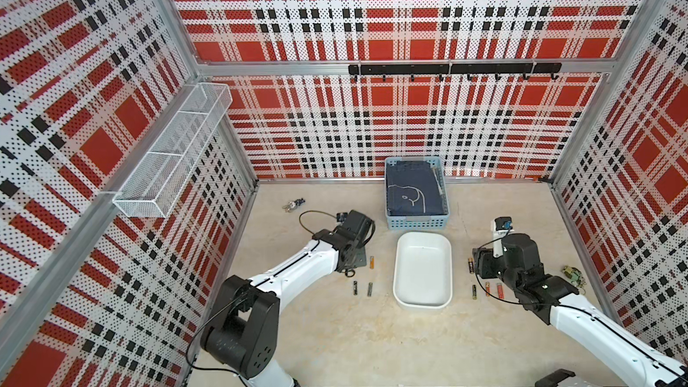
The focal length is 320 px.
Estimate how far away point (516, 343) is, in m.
0.857
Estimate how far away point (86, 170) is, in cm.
59.7
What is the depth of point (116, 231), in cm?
66.3
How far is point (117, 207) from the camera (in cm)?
62.4
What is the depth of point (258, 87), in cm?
98.3
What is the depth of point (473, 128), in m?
1.123
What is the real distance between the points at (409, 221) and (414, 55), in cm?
49.4
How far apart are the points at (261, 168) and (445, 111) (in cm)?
72.6
